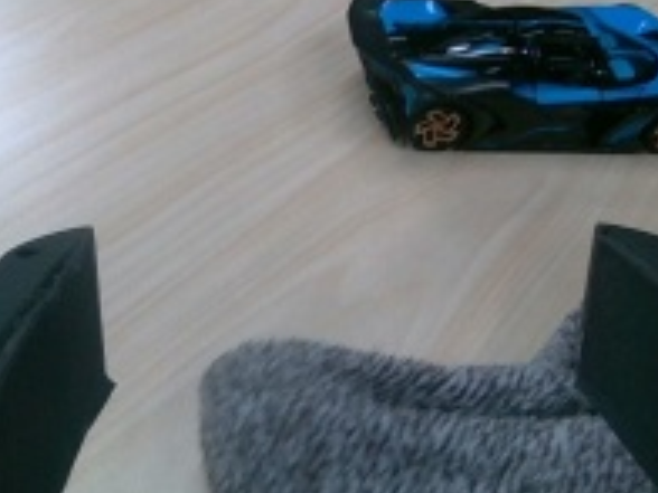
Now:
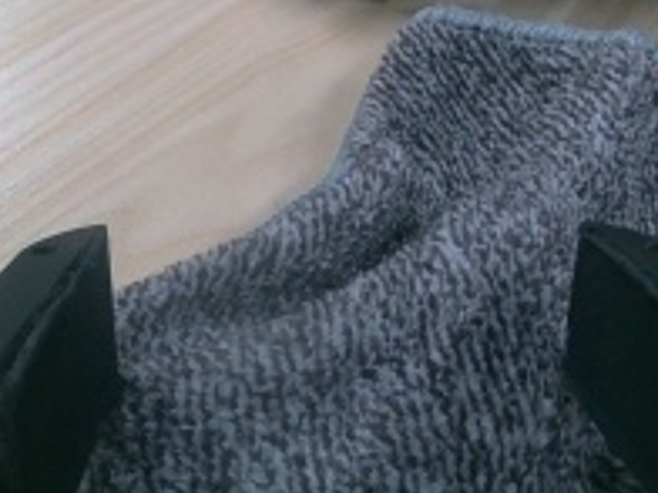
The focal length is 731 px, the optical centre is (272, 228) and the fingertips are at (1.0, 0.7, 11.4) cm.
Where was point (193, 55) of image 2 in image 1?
[305, 207]
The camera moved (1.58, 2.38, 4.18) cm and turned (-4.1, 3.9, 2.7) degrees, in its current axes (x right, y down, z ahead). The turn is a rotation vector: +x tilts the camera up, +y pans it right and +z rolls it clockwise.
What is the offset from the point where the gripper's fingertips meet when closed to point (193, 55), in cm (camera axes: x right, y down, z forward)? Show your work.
Match in image 1: (305, 207)
Lens distortion: small
With the camera's turn undone = (305, 207) rotated by (4.1, -3.9, -2.7) degrees = (253, 154)
Shift in y = 154 - 55 = 99 px
Pixels from centre = 154 - 228 = -74 px
Depth = (focal length × move down - pixels from centre × move ahead) / shift = (731 × 2.38 - (-74) × 4.18) / 99 = (1739.78 - (-309.32)) / 99 = 2049.1 / 99 = 20.7 cm
Right of the camera = (x - centre x) × depth / focal length = (193 - 272) × 20.7 / 731 = -2.2 cm
Down from the camera = (y - centre y) × depth / focal length = (55 - 228) × 20.7 / 731 = -4.9 cm
From the fingertips = (right, down, depth) - fingertips = (-2.2, -4.9, 20.7) - (1.0, 0.7, 11.4) = (-3.2, -5.6, 9.3) cm
Is that point where the fingertips would close? no
